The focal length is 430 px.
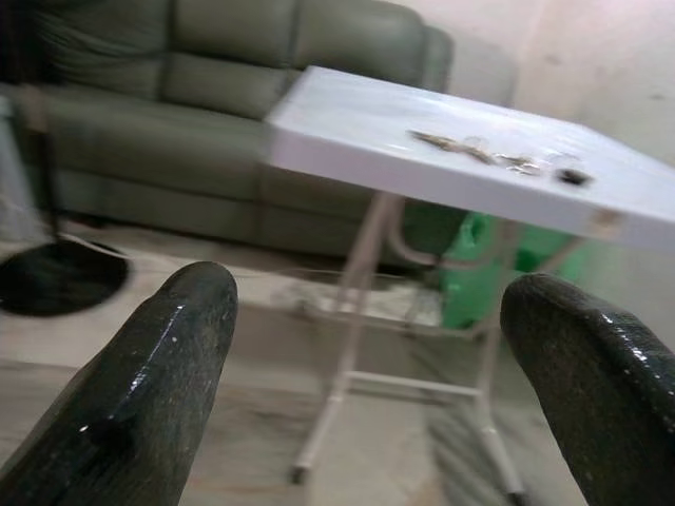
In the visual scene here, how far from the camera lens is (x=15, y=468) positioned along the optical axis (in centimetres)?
5.1

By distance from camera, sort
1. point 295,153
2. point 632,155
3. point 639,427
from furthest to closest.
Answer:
point 632,155
point 295,153
point 639,427

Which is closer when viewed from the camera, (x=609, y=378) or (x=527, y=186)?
(x=609, y=378)

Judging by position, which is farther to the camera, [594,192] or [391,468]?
[391,468]

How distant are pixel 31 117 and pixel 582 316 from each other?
1.174 m

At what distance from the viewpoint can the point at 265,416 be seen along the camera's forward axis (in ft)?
3.120

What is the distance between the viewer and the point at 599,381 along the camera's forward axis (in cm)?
6.9

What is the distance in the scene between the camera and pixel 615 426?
0.215 feet

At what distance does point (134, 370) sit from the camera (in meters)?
0.060

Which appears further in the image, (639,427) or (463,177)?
(463,177)

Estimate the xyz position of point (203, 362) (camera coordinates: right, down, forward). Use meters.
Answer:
(-0.026, 0.021, 0.079)

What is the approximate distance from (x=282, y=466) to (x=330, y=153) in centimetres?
70.0

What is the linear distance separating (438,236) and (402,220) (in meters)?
0.083

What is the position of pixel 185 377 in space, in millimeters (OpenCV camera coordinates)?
(-26, 21, 70)

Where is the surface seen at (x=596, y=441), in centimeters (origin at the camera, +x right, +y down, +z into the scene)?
(4.1, 3.1, 7.0)

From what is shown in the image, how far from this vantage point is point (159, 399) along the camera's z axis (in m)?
0.062

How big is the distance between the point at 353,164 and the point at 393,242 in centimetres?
50.9

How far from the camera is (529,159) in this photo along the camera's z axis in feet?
1.923

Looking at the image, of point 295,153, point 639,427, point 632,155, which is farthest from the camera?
point 632,155

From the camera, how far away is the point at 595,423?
70mm

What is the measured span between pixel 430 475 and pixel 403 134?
736 mm

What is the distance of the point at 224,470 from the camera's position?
2.750 feet

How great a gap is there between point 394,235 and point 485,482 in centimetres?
57.4
